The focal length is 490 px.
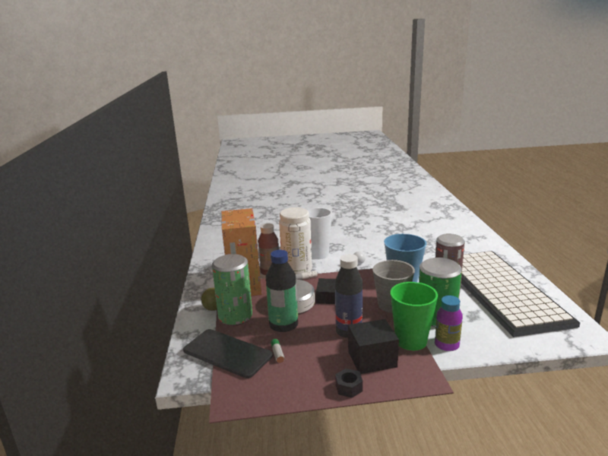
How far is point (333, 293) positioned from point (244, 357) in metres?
0.234

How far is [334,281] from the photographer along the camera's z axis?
3.328 ft

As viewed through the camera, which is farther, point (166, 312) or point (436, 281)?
point (166, 312)

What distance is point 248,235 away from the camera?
97.2 centimetres

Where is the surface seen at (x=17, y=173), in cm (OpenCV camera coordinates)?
(-48.3, -9.2, 83.0)

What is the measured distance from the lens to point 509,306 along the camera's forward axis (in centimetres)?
92.8

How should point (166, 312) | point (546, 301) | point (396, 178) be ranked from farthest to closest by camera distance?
point (166, 312) → point (396, 178) → point (546, 301)

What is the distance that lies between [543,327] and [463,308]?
0.145 meters

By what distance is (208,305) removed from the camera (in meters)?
0.958

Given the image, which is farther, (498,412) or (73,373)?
(498,412)

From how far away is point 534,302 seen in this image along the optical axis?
0.939 meters

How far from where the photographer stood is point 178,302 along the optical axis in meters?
2.155

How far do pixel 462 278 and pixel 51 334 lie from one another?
81.7 cm

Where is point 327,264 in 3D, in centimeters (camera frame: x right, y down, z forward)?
(5.6, 8.4, 115.2)

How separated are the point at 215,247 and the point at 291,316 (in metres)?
0.430

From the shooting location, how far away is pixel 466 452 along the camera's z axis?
5.870 feet

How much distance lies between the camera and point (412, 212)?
1427 millimetres
